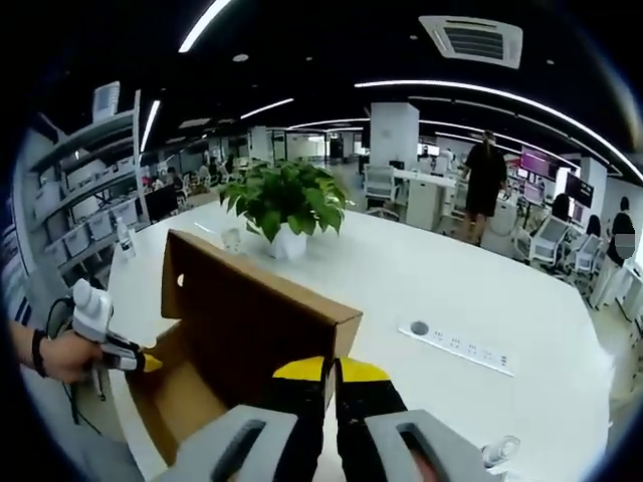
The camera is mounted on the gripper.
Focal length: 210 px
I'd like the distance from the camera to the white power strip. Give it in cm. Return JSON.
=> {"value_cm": 36.1}
